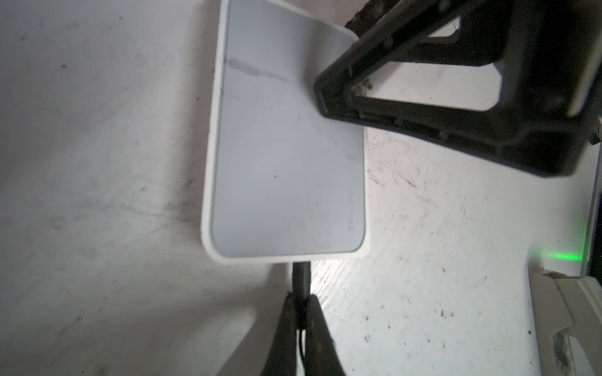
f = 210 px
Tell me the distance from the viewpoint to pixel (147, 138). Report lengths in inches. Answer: 3.3 inches
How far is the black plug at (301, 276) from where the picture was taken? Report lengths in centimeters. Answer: 9.1 centimeters
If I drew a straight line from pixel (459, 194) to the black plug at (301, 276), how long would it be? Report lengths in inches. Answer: 5.5 inches
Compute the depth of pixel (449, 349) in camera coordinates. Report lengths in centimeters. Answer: 13.5 centimeters
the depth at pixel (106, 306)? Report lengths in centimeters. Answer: 7.4 centimeters
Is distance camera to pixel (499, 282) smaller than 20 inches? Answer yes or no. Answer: Yes
